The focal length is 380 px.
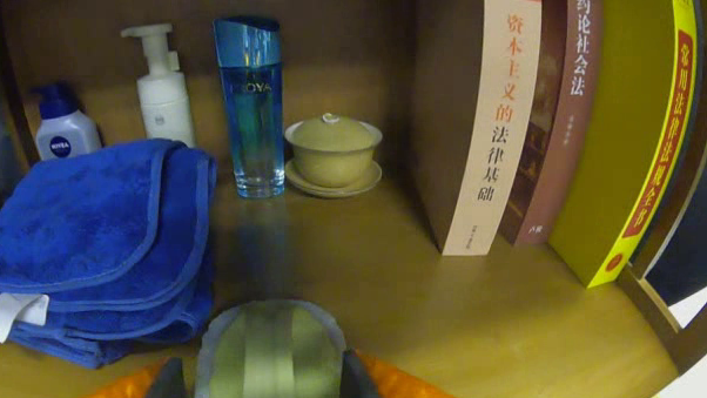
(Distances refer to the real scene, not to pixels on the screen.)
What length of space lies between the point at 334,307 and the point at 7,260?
0.219 meters

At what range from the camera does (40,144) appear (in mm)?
291

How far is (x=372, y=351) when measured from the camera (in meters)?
0.214

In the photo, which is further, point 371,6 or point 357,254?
point 371,6

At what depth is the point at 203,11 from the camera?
12.00 inches

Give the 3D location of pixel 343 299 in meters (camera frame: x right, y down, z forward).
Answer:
(-0.005, 0.077, 0.252)

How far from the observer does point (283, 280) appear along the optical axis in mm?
265

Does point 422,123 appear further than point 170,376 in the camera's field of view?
Yes

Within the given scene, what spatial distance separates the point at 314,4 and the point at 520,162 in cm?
24.9

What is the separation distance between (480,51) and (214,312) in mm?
256

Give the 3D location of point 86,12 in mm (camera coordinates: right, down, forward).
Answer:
(-245, -220, 267)

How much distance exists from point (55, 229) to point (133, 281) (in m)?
0.068

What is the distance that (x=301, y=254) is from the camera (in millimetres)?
293

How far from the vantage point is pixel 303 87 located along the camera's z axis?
37.6 cm

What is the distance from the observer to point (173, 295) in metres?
0.184

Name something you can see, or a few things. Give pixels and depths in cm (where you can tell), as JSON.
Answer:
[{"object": "saucer", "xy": [348, 190], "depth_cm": 35.6}, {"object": "folded blue towel", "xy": [95, 245], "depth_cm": 18.2}, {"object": "small blue-capped bottle", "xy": [66, 125], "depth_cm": 29.3}, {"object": "wooden countertop", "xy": [471, 316], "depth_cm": 24.4}, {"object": "white pump bottle", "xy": [166, 87], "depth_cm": 30.7}, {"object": "tall blue glass bottle", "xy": [250, 105]}]

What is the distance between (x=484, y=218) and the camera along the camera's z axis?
0.283 meters
